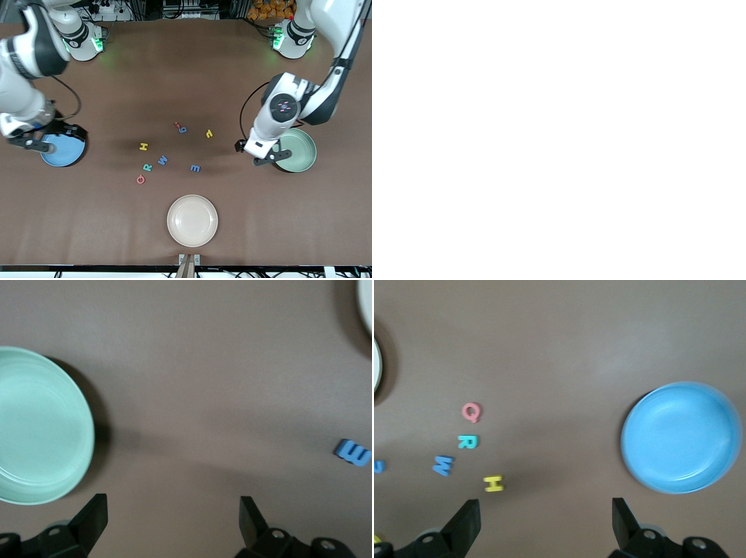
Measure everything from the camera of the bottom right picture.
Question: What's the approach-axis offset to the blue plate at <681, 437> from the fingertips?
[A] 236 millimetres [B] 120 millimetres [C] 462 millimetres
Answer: [A] 236 millimetres

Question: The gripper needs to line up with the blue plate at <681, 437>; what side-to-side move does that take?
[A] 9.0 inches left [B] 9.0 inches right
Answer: [B] 9.0 inches right

